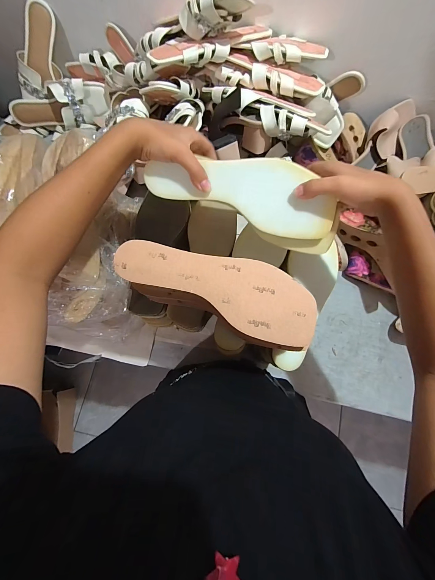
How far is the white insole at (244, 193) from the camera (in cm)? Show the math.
Edge pixels: (146, 164), (332, 226)
Physical size ≈ 23.9 cm
Size in the image = √((332 − 146)² + (226 − 164)²) = 196 px
Focal length ≈ 260 px
Depth = focal length × physical size ÷ size in the image = 260 × 23.9 ÷ 196 = 31.7 cm
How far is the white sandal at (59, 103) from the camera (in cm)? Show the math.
Edge pixels: (10, 114), (105, 98)
Physical size ≈ 23.3 cm
Size in the image = √((105 − 10)² + (114 − 98)²) = 96 px
Depth = focal length × physical size ÷ size in the image = 260 × 23.3 ÷ 96 = 63.1 cm
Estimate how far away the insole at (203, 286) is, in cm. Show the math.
Edge pixels: (122, 243), (315, 328)
Physical size ≈ 24.5 cm
Size in the image = √((315 − 122)² + (328 − 243)²) = 211 px
Depth = focal length × physical size ÷ size in the image = 260 × 24.5 ÷ 211 = 30.2 cm
